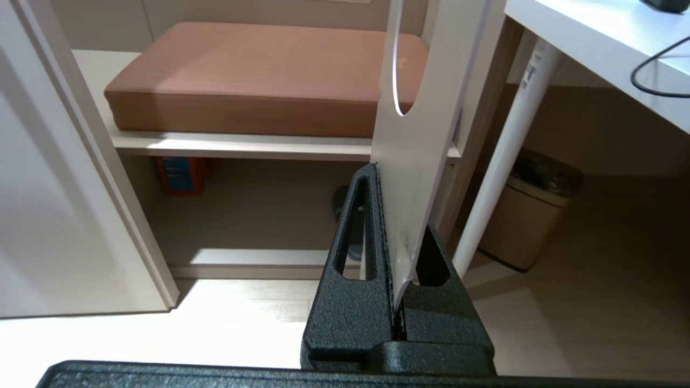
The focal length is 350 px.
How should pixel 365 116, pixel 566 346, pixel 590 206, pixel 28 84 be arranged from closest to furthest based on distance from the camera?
1. pixel 28 84
2. pixel 365 116
3. pixel 566 346
4. pixel 590 206

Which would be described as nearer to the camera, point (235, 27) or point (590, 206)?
point (235, 27)

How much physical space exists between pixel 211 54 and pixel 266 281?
58.8cm

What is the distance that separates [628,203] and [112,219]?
5.334 feet

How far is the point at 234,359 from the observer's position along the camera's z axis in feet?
2.623

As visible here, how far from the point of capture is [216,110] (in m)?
0.686

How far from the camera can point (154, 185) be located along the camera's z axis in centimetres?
103.9

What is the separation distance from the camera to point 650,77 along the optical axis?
28.2 centimetres

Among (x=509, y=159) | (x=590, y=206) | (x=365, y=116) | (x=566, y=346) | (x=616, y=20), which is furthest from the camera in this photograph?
(x=590, y=206)

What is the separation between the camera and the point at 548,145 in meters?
1.334

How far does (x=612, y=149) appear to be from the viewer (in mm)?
1354

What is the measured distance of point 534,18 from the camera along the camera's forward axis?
1.484 ft

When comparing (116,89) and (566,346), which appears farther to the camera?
(566,346)

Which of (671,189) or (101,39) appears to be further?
(671,189)

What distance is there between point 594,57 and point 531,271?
0.842 metres

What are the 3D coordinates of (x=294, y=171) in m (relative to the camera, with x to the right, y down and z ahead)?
(-0.177, -0.079, 1.197)

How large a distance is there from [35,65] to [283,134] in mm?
388

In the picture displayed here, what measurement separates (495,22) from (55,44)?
0.650 metres

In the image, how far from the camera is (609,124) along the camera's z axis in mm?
1275

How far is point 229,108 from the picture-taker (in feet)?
2.242

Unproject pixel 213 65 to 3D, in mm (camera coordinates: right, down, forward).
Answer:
(-283, -275, 743)

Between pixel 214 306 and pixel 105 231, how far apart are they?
331mm

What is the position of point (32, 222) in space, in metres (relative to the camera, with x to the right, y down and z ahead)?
(-0.589, 0.053, 0.651)
